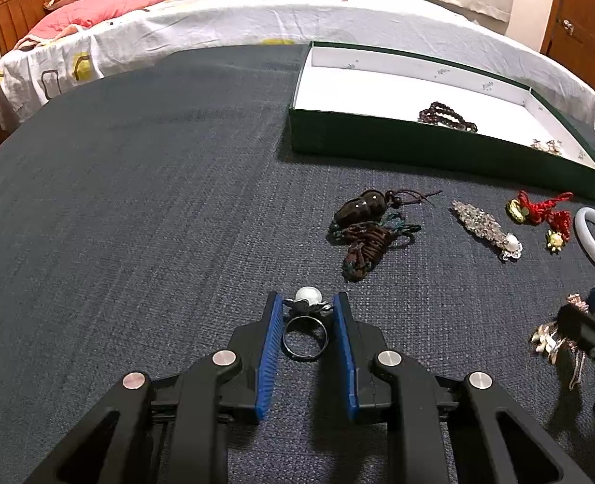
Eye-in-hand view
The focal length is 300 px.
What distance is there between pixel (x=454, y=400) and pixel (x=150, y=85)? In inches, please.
Straight line: 15.7 in.
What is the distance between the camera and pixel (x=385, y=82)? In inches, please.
Around 11.8 in.
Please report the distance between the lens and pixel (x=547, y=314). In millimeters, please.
I'd estimate 122 mm.
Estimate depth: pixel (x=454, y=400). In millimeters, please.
Estimated at 65 mm.
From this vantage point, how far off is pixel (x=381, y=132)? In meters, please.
Around 0.183 m.
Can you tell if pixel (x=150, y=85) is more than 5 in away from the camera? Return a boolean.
true
